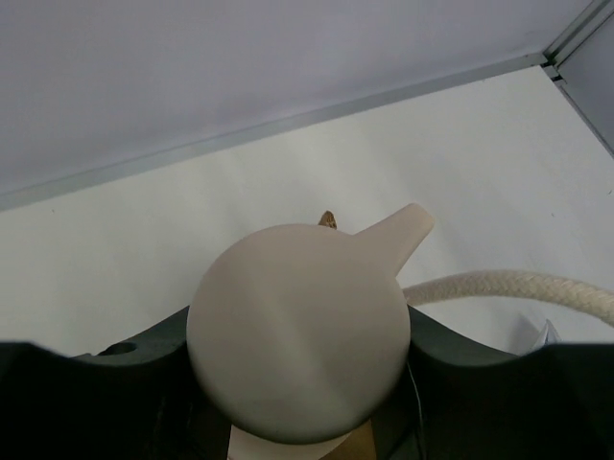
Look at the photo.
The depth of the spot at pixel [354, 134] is 17.5 inches.
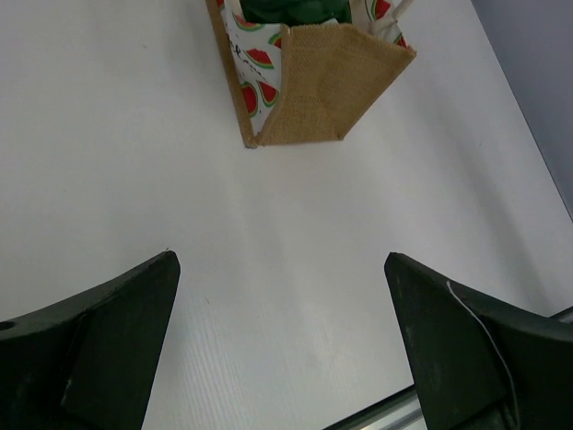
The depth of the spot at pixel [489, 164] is 23.4 inches.
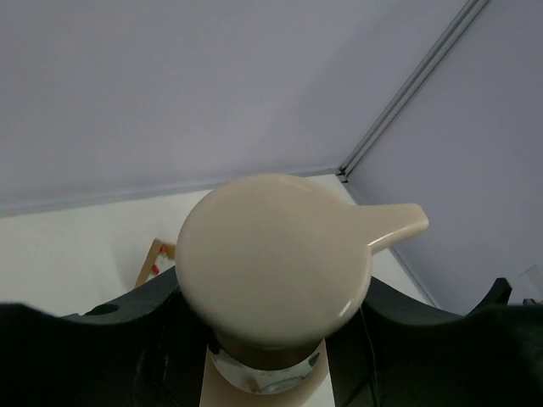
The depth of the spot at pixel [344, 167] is 40.0 inches.
